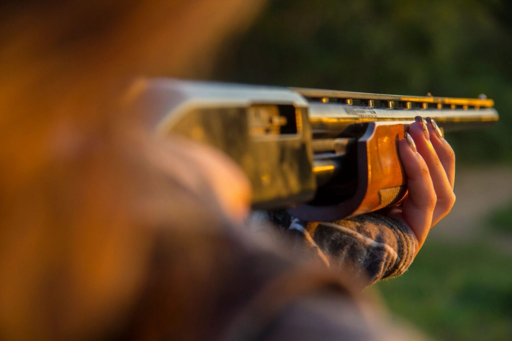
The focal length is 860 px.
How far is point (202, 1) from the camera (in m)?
0.550
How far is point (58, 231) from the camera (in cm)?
48.2
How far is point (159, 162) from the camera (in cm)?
49.9
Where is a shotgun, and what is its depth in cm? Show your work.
Position in the image: (306, 137)
Edges: (140, 107), (493, 122)
Size in pixels = sqrt((493 - 140)^2 + (122 - 107)^2) = 353 px
Actual size ≈ 27.7 cm
Distance from the camera = focal length * actual size / size in pixels = 860 * 27.7 / 353 = 67.5 cm
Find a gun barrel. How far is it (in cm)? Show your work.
Position in the image: (392, 109)
Edges: (309, 109), (496, 112)
Size in pixels = sqrt((496 - 309)^2 + (112 - 109)^2) = 187 px
Actual size ≈ 18.2 cm
Distance from the camera = focal length * actual size / size in pixels = 860 * 18.2 / 187 = 83.7 cm
